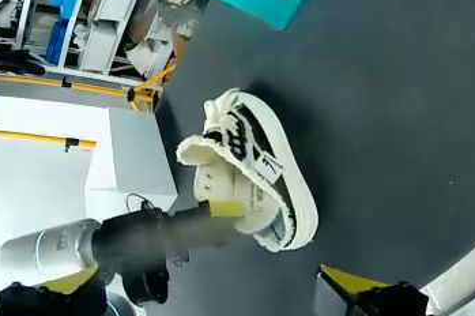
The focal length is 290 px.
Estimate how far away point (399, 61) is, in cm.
24.5
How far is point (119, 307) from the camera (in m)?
0.373
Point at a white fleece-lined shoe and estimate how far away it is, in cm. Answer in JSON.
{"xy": [244, 161], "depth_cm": 32.8}
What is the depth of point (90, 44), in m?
2.125
